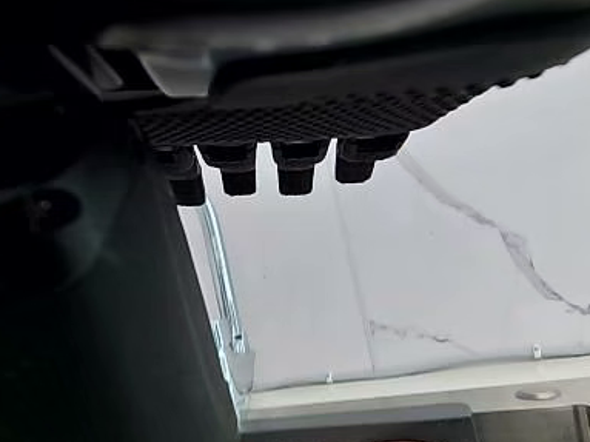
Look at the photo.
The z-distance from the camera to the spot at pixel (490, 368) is 468 millimeters.
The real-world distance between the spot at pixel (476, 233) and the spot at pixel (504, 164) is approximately 73 millimeters.
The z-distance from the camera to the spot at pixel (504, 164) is 493 millimeters.
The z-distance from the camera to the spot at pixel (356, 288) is 526 millimeters.
